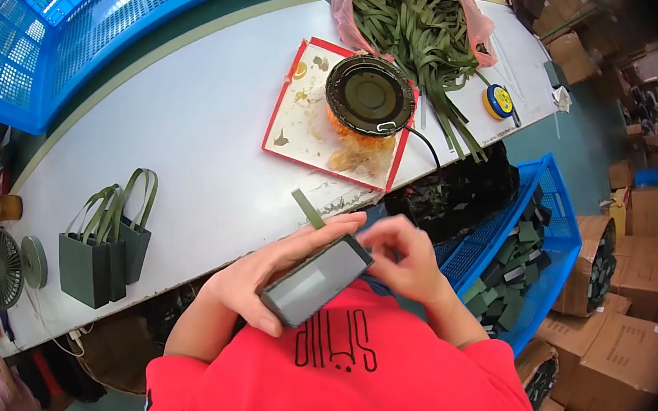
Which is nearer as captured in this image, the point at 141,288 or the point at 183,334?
the point at 183,334

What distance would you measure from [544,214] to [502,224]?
1.765ft

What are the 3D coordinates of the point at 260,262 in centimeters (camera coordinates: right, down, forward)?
(-6.2, 5.2, 21.8)

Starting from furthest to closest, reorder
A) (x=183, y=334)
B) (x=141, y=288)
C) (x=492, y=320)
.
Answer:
(x=492, y=320) → (x=141, y=288) → (x=183, y=334)

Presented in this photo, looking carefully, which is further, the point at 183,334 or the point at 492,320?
the point at 492,320

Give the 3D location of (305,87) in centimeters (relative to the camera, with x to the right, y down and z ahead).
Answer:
(-3.5, -18.0, 35.2)

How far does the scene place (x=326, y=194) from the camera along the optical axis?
0.360 meters

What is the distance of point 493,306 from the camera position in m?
0.789

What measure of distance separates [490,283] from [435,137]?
67.1 cm

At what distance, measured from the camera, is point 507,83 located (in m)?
0.427

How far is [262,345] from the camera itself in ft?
0.717

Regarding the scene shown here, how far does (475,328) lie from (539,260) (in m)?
0.961

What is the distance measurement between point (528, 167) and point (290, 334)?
1.128 meters

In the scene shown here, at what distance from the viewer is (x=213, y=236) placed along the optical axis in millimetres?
336

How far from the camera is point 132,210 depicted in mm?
300

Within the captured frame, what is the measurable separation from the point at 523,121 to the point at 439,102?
261 mm

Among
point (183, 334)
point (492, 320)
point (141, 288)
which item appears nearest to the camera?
point (183, 334)

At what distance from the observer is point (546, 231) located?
94.6cm

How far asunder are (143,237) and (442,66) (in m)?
0.583

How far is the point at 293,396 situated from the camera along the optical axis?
0.165 meters

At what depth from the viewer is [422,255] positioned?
0.814ft

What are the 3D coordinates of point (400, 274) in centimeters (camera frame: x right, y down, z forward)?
(7.7, 7.3, 25.3)
